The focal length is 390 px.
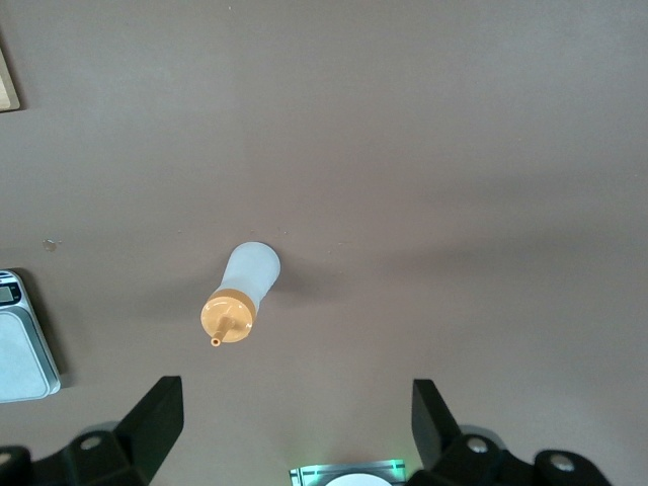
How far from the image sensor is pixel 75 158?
0.504 meters

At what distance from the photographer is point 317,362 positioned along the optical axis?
23.45 inches

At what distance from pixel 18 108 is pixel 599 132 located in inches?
28.70

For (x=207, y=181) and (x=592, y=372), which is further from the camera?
(x=592, y=372)

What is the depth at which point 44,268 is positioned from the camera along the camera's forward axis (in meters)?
0.552

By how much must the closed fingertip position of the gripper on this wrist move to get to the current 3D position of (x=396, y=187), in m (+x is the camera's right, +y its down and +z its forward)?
(0.102, -0.134, 0.348)

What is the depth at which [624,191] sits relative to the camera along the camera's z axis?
511 millimetres

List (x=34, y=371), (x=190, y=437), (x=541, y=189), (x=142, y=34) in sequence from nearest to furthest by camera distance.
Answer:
(x=142, y=34)
(x=541, y=189)
(x=34, y=371)
(x=190, y=437)

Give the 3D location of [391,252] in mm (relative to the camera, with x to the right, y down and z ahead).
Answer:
(89, 11, 539)

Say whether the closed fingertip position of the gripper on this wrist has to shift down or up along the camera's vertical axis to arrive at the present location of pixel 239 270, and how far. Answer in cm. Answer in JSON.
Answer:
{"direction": "up", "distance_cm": 2.9}

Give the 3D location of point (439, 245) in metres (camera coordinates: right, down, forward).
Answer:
(0.155, 0.001, 0.536)

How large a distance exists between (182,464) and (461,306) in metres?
0.532

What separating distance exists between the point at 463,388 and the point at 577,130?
400mm

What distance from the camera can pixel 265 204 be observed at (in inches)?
20.48

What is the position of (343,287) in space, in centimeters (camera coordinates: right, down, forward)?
(2.4, 6.0, 55.6)

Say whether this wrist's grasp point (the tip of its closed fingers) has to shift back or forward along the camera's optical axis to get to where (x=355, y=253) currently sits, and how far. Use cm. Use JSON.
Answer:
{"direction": "forward", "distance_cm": 37.7}

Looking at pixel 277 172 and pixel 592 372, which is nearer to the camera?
pixel 277 172

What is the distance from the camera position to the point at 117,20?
0.454 meters

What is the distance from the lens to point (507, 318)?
0.569 meters

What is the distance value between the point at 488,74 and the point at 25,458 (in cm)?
52.7

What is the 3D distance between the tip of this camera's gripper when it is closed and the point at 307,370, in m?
0.456

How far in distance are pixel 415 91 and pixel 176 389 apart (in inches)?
17.35

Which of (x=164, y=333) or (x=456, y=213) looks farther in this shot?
(x=164, y=333)

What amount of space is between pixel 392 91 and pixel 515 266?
0.293 m

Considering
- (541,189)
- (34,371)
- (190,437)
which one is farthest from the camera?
(190,437)

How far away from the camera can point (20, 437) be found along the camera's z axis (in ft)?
2.111

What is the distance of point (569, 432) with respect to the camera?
63.4 centimetres
